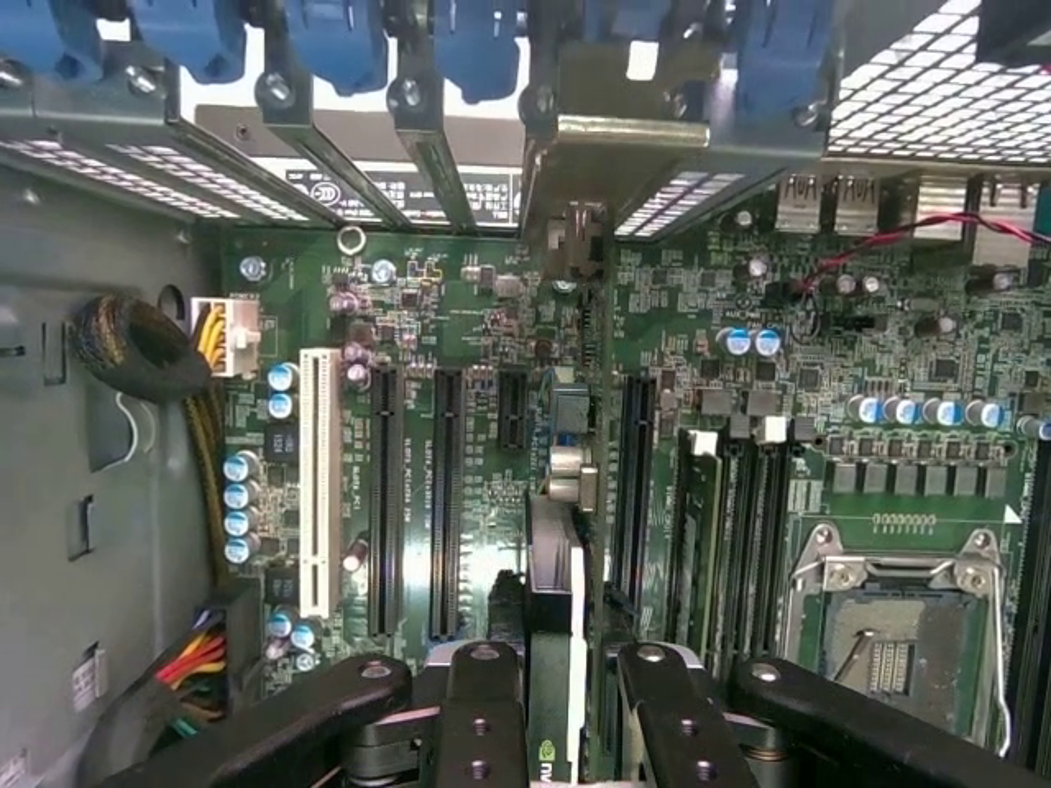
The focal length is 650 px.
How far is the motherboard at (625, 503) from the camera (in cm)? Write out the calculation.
Real size: about 27.0 cm
Edge pixels: (226, 505), (1028, 501)
Size in pixels = sqrt((1028 - 226)^2 + (505 - 501)^2) = 802 px
Depth = focal length * real size / size in pixels = 650 * 27.0 / 802 = 21.9 cm
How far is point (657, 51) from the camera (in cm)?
9.7
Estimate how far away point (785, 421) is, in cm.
19.7
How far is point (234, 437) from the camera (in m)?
0.212
